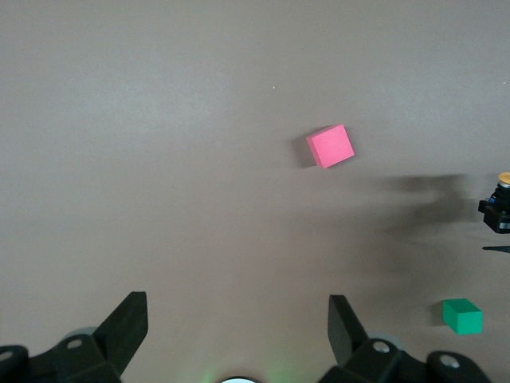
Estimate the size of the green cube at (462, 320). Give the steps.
True size ≈ 7.3 cm
Edge pixels: (462, 298), (462, 334)
Size in the image = 334 − 298 = 36 px
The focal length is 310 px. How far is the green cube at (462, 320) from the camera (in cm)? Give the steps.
Distance = focal length × true size ÷ size in the image = 310 × 7.3 ÷ 36 = 62.9 cm
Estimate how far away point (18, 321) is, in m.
0.68
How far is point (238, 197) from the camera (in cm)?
62.2
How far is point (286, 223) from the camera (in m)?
0.63
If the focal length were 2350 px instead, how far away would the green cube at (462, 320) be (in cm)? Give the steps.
Distance = focal length × true size ÷ size in the image = 2350 × 7.3 ÷ 36 = 476.5 cm
